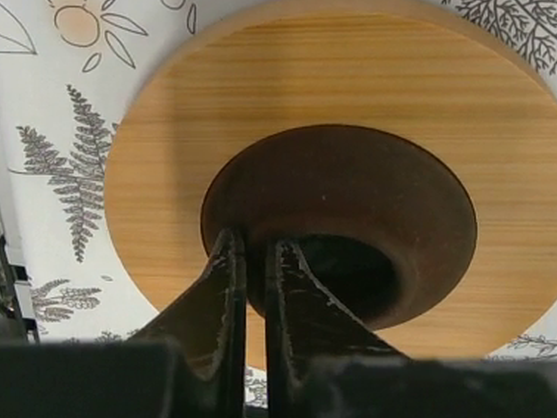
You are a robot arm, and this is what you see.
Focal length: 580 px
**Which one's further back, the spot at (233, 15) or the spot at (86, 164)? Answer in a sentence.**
My answer is the spot at (86, 164).

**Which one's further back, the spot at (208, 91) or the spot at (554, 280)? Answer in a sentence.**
My answer is the spot at (554, 280).

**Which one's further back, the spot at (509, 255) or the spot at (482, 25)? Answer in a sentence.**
My answer is the spot at (509, 255).

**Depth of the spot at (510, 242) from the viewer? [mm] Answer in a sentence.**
Its depth is about 142 mm.

